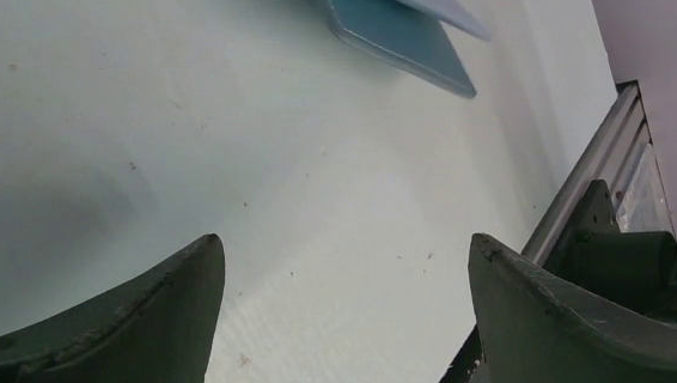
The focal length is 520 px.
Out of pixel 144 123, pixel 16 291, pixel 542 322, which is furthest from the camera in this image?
pixel 144 123

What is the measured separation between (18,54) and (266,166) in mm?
86

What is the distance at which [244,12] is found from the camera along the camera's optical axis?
0.20m

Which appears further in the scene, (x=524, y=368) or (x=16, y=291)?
(x=16, y=291)

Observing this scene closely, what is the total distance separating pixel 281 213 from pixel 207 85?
55mm

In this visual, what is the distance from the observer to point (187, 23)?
178 millimetres

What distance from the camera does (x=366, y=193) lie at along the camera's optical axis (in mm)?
235

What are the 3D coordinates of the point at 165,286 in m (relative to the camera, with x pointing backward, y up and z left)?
(-0.104, -0.019, 0.035)

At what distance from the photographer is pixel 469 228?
29.4cm

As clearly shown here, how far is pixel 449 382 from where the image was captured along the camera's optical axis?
264 mm

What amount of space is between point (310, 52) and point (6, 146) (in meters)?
0.12

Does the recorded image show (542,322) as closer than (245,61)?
Yes

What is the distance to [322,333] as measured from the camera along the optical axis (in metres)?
0.21

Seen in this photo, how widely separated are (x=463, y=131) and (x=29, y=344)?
262mm

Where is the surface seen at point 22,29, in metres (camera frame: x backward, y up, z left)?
(-0.141, 0.044, 0.086)

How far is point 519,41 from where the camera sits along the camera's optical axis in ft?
1.22

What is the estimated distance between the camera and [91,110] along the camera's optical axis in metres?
0.15

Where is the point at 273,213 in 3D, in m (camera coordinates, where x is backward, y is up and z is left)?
(-0.196, -0.008, 0.025)

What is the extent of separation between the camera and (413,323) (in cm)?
24.9

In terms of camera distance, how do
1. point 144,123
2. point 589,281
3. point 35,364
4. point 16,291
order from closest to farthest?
point 35,364, point 16,291, point 144,123, point 589,281

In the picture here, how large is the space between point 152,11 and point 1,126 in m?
0.06

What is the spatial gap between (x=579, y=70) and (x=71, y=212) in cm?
44.2

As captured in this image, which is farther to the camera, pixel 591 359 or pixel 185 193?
pixel 185 193
